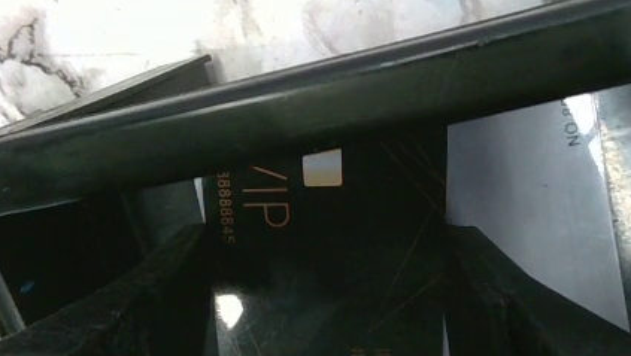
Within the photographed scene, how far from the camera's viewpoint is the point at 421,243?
14.2 centimetres

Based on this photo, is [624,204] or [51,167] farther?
[624,204]

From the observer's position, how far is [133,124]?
0.263ft

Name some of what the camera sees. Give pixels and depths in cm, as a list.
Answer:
- silvery pale card [521, 215]: 15.2 cm
- dark grey plastic credit card [328, 349]: 15.2 cm

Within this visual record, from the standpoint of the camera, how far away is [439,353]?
0.496ft

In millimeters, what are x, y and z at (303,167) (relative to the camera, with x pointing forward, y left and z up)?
(139, 2, 2)

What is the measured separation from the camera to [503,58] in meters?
0.069

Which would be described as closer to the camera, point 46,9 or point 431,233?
point 431,233

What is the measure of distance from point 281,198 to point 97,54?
6.3 cm

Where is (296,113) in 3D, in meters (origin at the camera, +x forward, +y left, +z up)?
(0.077, 0.002, 0.008)

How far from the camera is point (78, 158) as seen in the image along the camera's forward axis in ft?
0.271

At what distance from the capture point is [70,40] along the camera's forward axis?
16.4cm

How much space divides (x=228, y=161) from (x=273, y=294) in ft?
0.241

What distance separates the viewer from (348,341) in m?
0.151

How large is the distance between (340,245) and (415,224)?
17 mm

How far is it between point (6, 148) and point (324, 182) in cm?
7.0

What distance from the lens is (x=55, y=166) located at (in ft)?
0.273

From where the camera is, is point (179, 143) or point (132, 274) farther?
point (132, 274)
